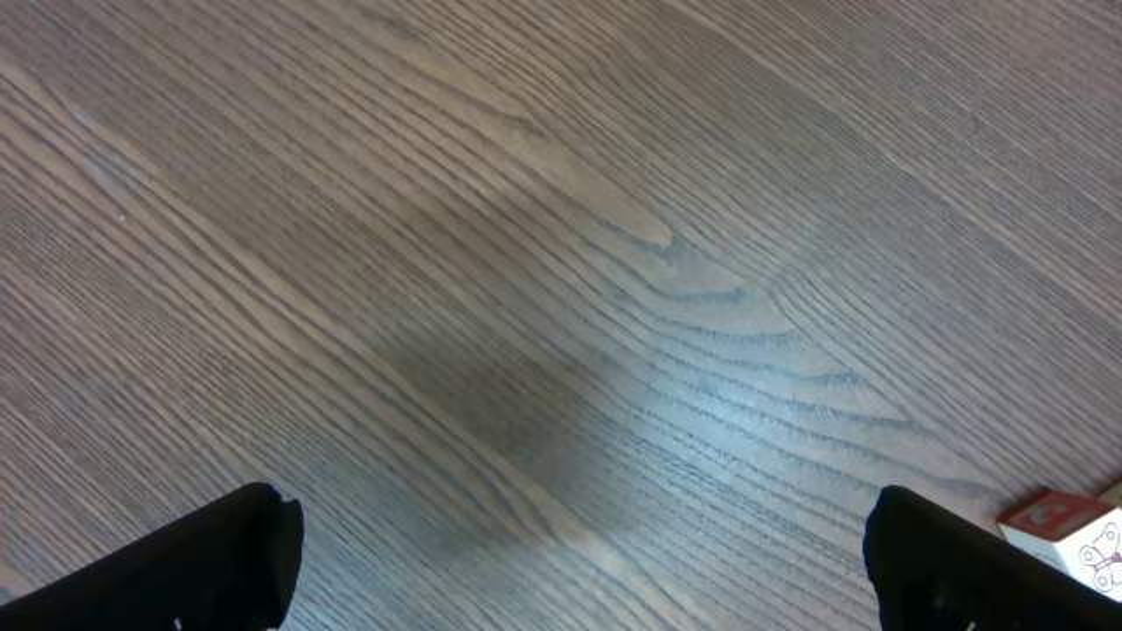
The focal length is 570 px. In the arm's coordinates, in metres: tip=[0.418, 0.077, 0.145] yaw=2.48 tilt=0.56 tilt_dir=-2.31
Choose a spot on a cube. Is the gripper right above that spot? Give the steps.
Cube: at (1061, 528)
Going straight down, the gripper lands at: (544, 429)
Gap right in the image ~ 0.206 m
Gap up in the image ~ -0.036 m
Image right, in the arm's axes = (cos(yaw), sin(yaw)) = (cos(2.48), sin(2.48)) = (-0.789, 0.614)
Image up, in the arm's axes = (-sin(yaw), cos(yaw)) = (-0.614, -0.789)
Move = gap right * image right + gap up * image up = 0.206 * (-0.789, 0.614) + (-0.036) * (-0.614, -0.789) = (-0.140, 0.155) m
Target = tip + move = (0.418, 0.077) + (-0.140, 0.155) = (0.278, 0.232) m
Distance to move = sqrt((-0.140)**2 + 0.155**2) = 0.209 m
Lined up (within 0.02 m)? 0.209 >= 0.02, so no
